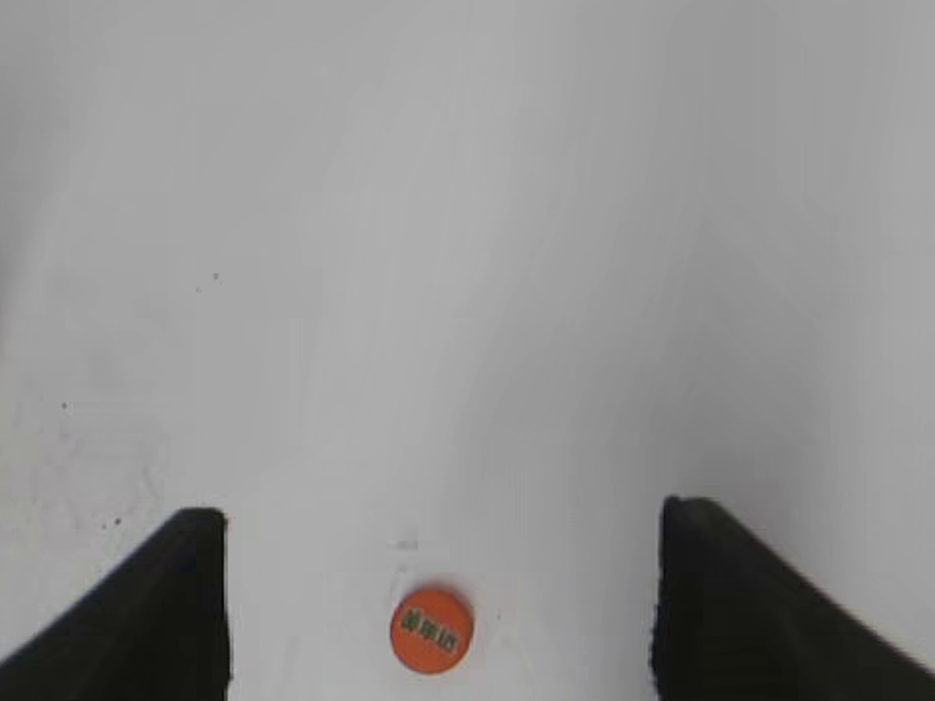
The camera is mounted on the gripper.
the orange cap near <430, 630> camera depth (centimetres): 34.0
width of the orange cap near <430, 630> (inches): 1.1
